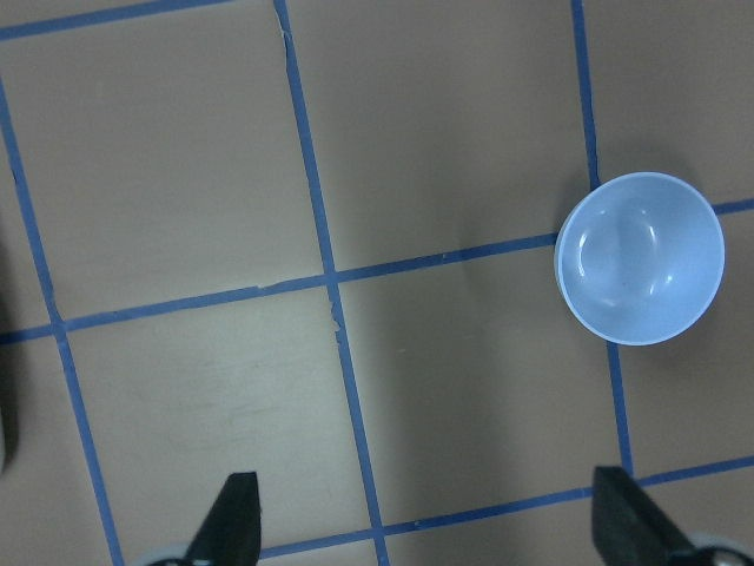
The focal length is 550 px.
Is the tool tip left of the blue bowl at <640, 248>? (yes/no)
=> Yes.
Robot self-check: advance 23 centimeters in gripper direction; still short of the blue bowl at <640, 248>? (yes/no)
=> Yes.
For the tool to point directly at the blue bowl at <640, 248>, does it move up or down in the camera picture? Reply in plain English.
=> Move up in the image.
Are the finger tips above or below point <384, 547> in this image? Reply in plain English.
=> The finger tips appear above point <384, 547> in the image.
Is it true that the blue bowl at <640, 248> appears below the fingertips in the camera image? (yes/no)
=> No.
